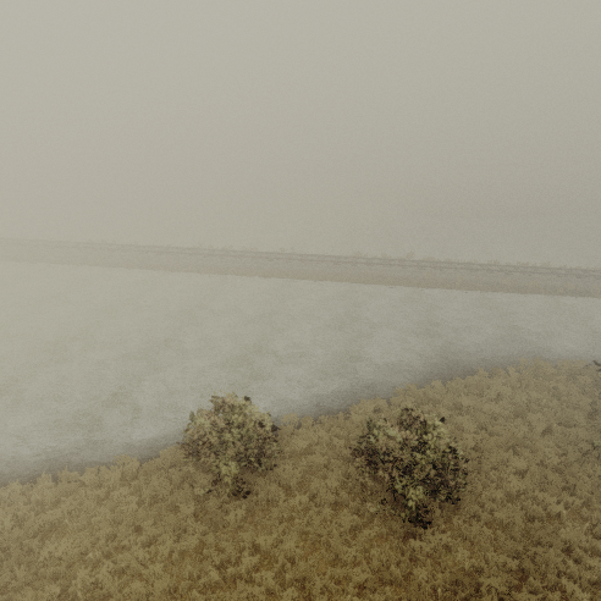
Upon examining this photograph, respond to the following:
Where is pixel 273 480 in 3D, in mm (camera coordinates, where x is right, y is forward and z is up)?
(-862, 12606, -5762)

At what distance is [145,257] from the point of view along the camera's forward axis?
33990 millimetres

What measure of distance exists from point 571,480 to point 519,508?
204 centimetres

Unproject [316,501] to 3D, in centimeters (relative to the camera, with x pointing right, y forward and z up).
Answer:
(52, 1205, -616)

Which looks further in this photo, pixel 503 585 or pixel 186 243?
pixel 186 243

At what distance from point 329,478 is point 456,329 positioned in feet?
48.3

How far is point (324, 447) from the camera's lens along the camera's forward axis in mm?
14287

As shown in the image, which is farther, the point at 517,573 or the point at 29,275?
the point at 29,275

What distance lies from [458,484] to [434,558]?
80.2 inches

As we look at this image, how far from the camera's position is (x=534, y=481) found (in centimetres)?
1244

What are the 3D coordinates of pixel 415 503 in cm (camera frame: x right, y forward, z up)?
(309, 1042, -542)

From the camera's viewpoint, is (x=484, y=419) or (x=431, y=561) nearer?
(x=431, y=561)

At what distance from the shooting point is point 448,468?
34.5ft

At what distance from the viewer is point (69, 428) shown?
15.4 m

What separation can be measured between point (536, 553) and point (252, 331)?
1657cm

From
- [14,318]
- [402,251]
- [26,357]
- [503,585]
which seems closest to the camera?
[503,585]

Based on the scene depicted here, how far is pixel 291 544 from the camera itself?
10.6 meters

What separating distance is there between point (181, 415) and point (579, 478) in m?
14.7

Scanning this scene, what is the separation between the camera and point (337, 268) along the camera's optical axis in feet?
107

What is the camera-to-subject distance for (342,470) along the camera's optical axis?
12.9 m

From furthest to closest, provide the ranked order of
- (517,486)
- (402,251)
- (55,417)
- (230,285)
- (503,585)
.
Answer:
(402,251) > (230,285) > (55,417) > (517,486) > (503,585)
